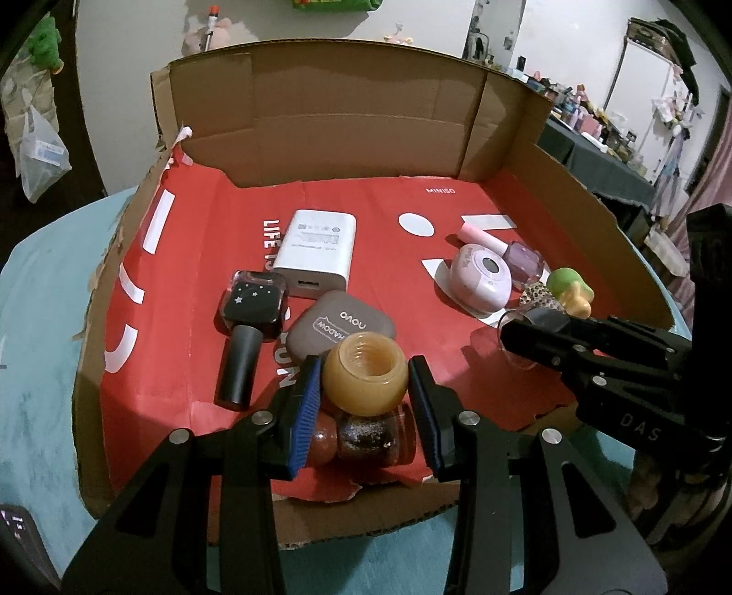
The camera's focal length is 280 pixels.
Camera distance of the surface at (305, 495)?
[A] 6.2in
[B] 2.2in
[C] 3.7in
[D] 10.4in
[C]
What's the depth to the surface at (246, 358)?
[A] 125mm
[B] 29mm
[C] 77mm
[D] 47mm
[A]
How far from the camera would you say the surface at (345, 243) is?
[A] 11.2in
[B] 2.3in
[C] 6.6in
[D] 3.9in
[C]
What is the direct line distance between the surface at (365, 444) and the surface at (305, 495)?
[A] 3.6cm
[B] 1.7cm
[A]
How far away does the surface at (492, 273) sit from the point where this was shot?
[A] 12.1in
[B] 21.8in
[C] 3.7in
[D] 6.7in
[D]
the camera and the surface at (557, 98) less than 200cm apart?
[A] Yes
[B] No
[A]
